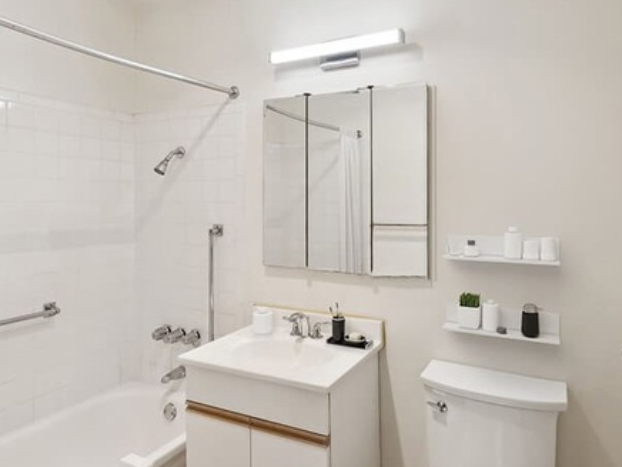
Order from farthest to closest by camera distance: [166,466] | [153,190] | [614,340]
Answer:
[153,190] > [166,466] > [614,340]

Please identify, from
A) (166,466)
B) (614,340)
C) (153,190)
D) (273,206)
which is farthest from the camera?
(153,190)

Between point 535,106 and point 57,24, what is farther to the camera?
point 57,24

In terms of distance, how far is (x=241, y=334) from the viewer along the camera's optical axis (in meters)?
2.07

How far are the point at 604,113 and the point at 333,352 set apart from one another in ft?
4.37

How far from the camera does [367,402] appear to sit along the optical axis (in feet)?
5.89

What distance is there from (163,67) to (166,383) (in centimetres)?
172

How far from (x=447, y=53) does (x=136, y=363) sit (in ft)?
7.49

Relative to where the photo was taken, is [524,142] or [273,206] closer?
[524,142]

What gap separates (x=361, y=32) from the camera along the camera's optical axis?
77.5 inches

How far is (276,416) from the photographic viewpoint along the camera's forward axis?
5.21 ft

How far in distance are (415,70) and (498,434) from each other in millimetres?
1413

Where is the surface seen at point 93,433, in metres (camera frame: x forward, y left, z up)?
(2.31, 1.12, -1.03)

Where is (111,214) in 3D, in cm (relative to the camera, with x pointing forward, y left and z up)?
(254, 110, 10)

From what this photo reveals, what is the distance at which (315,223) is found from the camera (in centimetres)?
207

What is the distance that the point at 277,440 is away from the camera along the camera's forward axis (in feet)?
5.19

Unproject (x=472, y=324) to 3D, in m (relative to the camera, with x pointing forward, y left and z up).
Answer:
(1.65, -0.61, -0.35)

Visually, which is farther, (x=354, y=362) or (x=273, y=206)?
(x=273, y=206)

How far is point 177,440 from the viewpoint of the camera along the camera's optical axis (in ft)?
6.23

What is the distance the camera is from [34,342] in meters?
2.18

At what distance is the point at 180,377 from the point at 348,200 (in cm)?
130

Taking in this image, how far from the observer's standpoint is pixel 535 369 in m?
1.61

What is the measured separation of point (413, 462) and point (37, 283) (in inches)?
75.5
